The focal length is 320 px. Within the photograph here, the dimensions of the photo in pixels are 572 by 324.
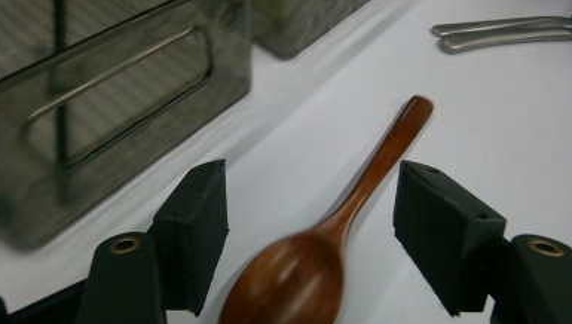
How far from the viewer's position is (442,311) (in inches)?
5.65

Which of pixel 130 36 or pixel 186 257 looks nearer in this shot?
pixel 186 257

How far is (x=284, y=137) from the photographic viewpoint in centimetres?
19.1

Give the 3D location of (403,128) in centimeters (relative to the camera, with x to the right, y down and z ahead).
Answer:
(7.1, -2.0, 19.4)

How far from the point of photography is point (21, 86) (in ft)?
0.33

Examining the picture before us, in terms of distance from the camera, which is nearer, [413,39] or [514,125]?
[514,125]

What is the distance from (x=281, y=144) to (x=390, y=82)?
9.3 cm

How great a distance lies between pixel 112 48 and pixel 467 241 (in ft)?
0.41

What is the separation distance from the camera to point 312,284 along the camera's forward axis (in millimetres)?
133

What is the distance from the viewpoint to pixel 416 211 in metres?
0.08

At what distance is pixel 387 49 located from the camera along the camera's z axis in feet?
0.79

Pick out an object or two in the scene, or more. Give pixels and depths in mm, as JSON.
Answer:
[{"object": "wooden spoon", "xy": [318, 253], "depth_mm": 141}]

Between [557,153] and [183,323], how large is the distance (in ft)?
0.76

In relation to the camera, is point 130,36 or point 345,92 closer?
point 130,36

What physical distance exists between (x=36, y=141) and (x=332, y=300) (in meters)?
0.13

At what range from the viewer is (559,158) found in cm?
19.5

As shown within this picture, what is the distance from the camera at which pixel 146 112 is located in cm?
15.0

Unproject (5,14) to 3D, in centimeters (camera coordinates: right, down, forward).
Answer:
(-20.7, -10.9, 23.6)
